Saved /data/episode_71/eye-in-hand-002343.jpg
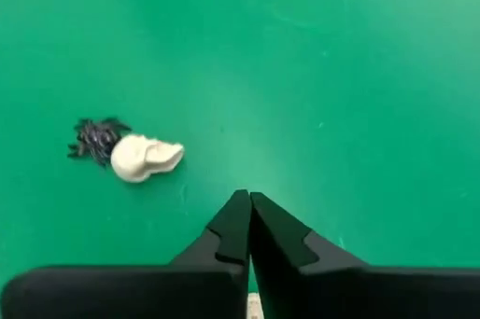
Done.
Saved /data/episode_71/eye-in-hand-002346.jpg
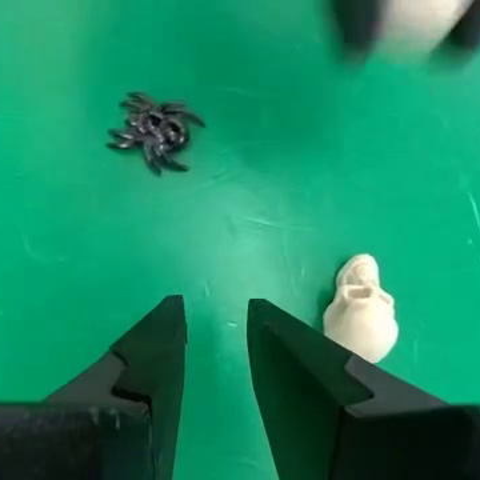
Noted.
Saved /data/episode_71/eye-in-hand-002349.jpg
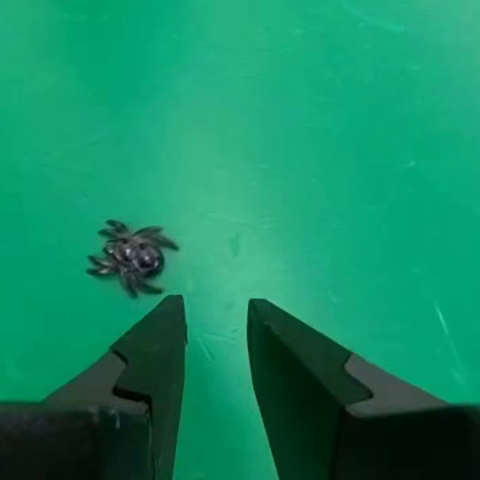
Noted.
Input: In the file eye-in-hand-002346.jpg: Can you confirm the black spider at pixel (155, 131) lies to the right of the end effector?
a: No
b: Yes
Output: a
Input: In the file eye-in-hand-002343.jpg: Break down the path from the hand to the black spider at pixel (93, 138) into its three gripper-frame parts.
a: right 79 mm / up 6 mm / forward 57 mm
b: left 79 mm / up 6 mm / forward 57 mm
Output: b
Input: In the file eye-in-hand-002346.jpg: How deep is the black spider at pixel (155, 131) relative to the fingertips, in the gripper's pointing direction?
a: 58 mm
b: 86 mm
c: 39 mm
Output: a
